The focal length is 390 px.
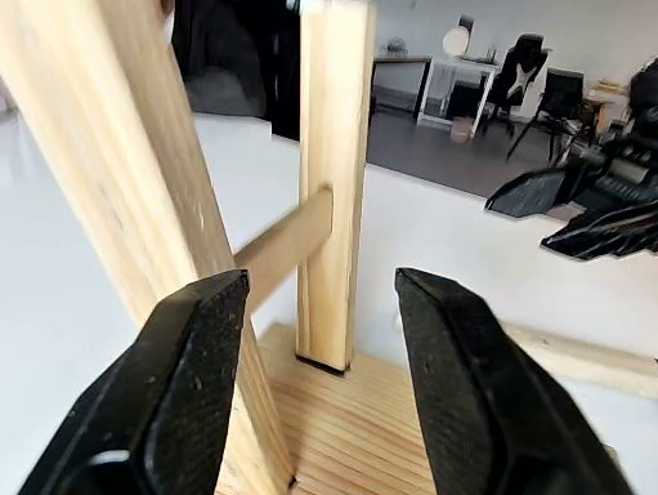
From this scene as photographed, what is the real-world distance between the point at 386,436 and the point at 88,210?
0.189 meters

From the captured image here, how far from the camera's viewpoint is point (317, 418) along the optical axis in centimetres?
22.0

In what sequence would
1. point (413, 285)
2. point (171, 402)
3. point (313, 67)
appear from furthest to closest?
1. point (313, 67)
2. point (413, 285)
3. point (171, 402)

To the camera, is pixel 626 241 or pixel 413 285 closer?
pixel 413 285

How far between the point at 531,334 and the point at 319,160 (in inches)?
9.76

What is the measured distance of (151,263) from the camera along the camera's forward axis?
0.108 m

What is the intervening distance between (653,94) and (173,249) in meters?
0.272

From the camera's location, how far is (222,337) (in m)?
0.078

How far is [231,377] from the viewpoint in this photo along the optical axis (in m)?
0.082

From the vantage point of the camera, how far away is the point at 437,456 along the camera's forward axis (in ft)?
0.238

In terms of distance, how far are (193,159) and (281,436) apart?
0.444ft

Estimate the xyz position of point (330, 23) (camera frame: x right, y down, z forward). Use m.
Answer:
(0.000, -0.092, 0.163)

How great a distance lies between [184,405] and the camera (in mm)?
59

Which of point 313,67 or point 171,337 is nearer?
point 171,337

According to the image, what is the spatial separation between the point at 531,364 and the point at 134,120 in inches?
3.64

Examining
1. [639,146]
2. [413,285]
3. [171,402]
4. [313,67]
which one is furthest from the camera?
[639,146]

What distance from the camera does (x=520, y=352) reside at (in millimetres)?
65

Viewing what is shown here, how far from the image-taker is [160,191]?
3.71 inches

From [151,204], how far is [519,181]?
208 mm

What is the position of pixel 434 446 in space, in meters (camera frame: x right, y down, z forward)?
(0.020, 0.037, 0.074)

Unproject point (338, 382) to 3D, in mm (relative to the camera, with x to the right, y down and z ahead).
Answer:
(6, 85, 245)

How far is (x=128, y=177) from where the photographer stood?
3.72 inches

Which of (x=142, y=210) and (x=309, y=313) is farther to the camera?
(x=309, y=313)
